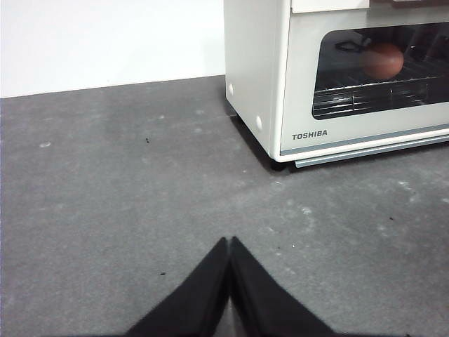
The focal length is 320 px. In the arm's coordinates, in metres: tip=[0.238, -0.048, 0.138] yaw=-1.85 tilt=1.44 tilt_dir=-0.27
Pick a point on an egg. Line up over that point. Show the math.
Egg: pixel (382, 59)
Spot straight below the gripper: below the picture
Error right in the picture ~ 0.156 m
Error up in the picture ~ 0.244 m
Picture right, in the arm's axes = (cos(yaw), sin(yaw)) = (cos(-1.85), sin(-1.85)) = (-0.276, -0.961)
Picture up, in the arm's axes = (-sin(yaw), cos(yaw)) = (0.961, -0.276)
Move = error right * picture right + error up * picture up = 0.156 * (-0.276, -0.961) + 0.244 * (0.961, -0.276) = (0.191, -0.217) m
Goal = tip + move = (0.238, -0.048) + (0.191, -0.217) = (0.429, -0.265) m
Distance to move = sqrt(0.191**2 + (-0.217)**2) = 0.289 m
Lined up before the move (within 0.02 m)? 0.289 >= 0.02, so no
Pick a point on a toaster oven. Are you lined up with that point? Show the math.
Toaster oven: pixel (320, 103)
Spot straight below the gripper: below the picture
Error right in the picture ~ 0.092 m
Error up in the picture ~ 0.230 m
Picture right, in the arm's axes = (cos(yaw), sin(yaw)) = (cos(-1.85), sin(-1.85)) = (-0.276, -0.961)
Picture up, in the arm's axes = (-sin(yaw), cos(yaw)) = (0.961, -0.276)
Move = error right * picture right + error up * picture up = 0.092 * (-0.276, -0.961) + 0.230 * (0.961, -0.276) = (0.196, -0.152) m
Goal = tip + move = (0.238, -0.048) + (0.196, -0.152) = (0.434, -0.200) m
Distance to move = sqrt(0.196**2 + (-0.152)**2) = 0.248 m
Lined up (within 0.02 m)? 0.248 >= 0.02, so no
